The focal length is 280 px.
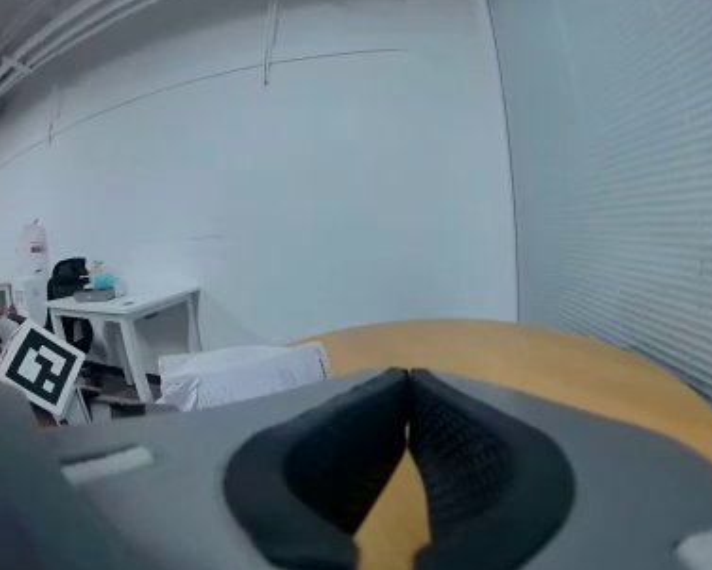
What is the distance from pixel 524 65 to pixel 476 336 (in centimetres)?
113.0

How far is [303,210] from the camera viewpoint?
165.8 cm

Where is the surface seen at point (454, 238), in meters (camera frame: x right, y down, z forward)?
(0.558, -0.256, 1.539)

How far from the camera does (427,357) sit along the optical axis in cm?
69.8

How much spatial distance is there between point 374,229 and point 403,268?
0.282m

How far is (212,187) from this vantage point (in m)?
1.731

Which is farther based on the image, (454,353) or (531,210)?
(531,210)

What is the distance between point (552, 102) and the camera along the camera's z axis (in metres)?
0.713

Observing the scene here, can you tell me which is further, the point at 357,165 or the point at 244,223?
the point at 244,223

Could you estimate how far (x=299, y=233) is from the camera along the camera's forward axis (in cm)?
168.6

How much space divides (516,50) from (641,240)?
1.039 m

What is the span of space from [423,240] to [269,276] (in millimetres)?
962

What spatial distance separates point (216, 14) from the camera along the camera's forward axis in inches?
59.97

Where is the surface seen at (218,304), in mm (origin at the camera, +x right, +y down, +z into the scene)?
(-907, 147, 1861)

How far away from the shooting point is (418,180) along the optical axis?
1.514m

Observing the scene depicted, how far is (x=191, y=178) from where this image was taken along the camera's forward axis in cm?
174.4

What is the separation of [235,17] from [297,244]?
178.5cm

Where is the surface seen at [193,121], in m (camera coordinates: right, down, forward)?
(-1.169, -1.062, 1.679)

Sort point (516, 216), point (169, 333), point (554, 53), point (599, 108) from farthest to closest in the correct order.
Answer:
point (169, 333) → point (516, 216) → point (554, 53) → point (599, 108)

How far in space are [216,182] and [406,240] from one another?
4.197 feet

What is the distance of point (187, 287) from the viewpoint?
187.0cm

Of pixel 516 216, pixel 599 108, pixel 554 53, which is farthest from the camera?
pixel 516 216

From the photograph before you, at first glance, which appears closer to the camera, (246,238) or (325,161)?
(325,161)
